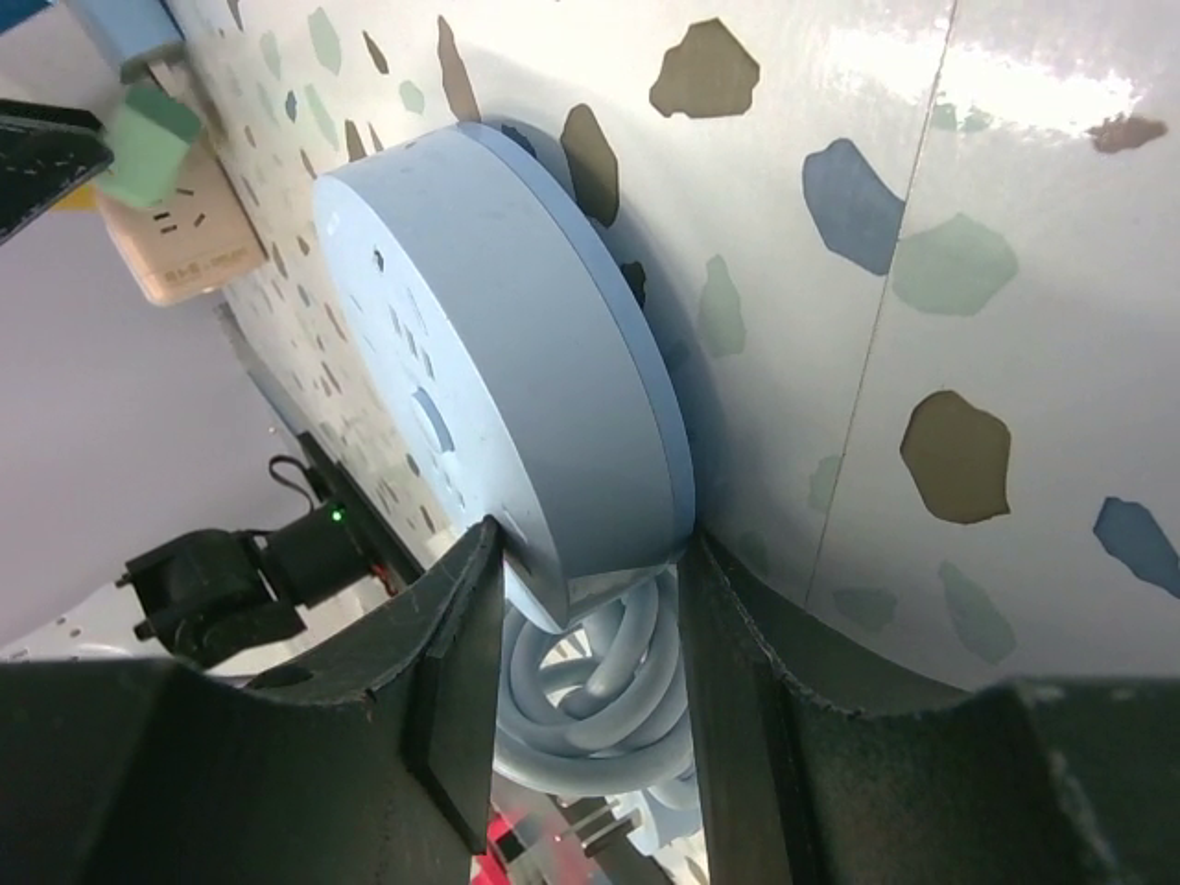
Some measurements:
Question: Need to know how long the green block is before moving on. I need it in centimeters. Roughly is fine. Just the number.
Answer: 5

